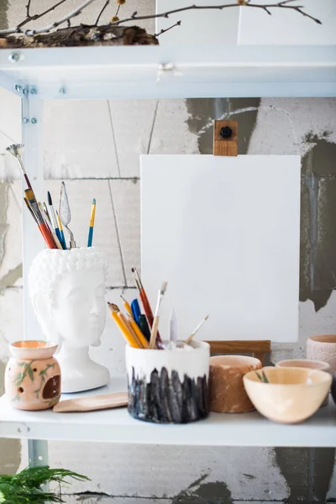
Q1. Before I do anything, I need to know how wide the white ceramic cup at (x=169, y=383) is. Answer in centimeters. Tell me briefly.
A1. My estimate is 11cm.

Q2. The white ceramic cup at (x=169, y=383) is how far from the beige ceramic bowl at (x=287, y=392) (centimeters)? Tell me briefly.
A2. Around 16cm.

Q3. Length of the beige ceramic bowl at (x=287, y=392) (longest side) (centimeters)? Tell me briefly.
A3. Maybe 11cm.

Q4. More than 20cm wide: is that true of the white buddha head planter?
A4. no

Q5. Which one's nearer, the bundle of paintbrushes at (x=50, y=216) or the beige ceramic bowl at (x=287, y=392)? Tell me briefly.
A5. I'd say the beige ceramic bowl.

